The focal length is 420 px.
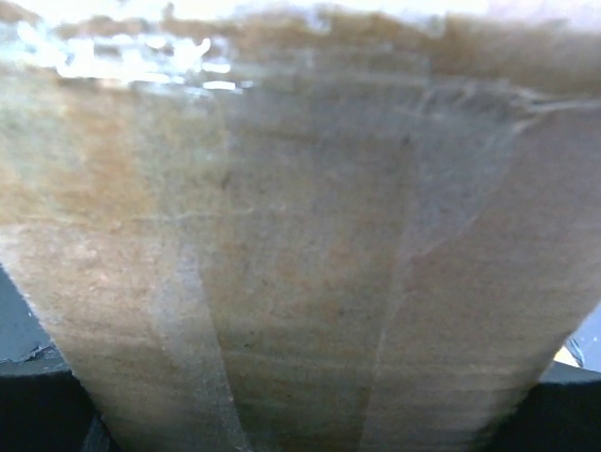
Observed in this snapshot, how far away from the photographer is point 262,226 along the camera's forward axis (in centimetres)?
4.0

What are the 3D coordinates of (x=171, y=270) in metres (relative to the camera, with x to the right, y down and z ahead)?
(-0.013, 0.005, 0.043)

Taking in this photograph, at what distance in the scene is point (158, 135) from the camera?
3.5cm

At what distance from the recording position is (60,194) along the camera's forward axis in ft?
0.128

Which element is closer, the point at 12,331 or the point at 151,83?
the point at 151,83

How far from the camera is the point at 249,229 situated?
1.57 inches

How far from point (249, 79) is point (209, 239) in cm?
1.6

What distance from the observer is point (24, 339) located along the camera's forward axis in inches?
12.01

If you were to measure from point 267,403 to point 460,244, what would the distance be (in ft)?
0.114

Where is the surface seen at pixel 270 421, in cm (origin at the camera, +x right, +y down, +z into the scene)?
(-0.4, 2.8, 6.1)

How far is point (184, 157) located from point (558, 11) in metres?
0.031

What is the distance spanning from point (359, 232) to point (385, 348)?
17mm

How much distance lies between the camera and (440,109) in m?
0.034

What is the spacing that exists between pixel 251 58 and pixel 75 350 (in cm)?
4.4

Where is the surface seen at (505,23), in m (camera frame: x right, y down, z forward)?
(0.015, -0.015, 0.030)

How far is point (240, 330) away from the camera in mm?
48

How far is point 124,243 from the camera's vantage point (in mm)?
42

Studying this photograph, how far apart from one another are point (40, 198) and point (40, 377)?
0.055 feet

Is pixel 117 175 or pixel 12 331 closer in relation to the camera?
pixel 117 175

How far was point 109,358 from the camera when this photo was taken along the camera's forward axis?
0.054 m

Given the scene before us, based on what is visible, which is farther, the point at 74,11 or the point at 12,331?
the point at 12,331
